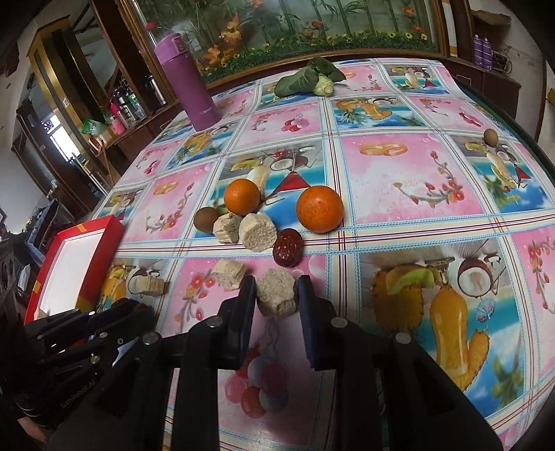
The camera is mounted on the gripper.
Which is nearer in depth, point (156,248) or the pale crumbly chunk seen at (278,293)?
The pale crumbly chunk seen at (278,293).
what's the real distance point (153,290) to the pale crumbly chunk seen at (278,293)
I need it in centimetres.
10.8 cm.
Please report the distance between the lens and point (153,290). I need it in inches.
5.9 in.
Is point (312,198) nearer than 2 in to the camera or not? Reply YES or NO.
NO.
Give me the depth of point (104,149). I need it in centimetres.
132.0 cm.
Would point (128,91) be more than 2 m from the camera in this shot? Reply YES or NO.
NO.
